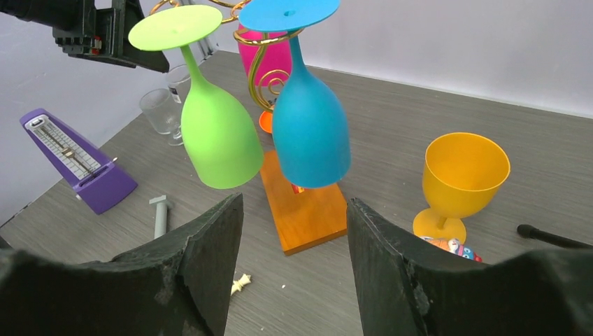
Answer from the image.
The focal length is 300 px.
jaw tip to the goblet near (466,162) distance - 31cm.
